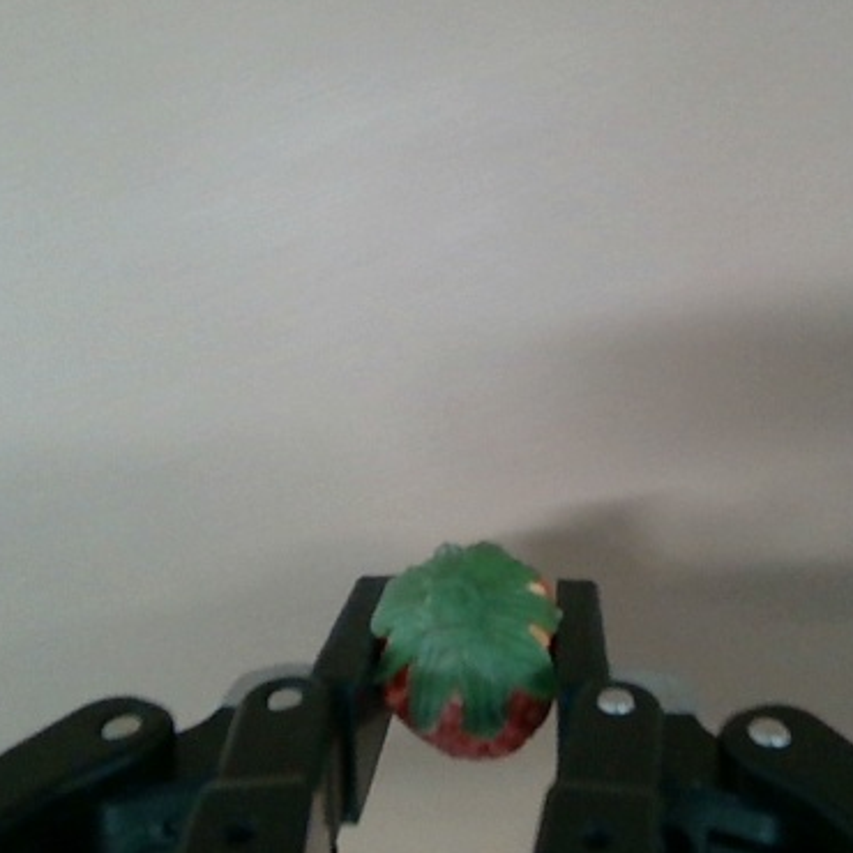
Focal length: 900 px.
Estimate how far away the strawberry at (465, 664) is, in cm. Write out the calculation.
True size ≈ 3.0 cm
Opposite edges: (465, 547), (465, 757)
Apparent size = 757 − 547 = 210 px
Depth = focal length × true size / apparent size = 900 × 3.0 / 210 = 12.9 cm
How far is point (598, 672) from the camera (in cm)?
12.7
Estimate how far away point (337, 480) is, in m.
0.20
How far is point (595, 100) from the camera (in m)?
0.19
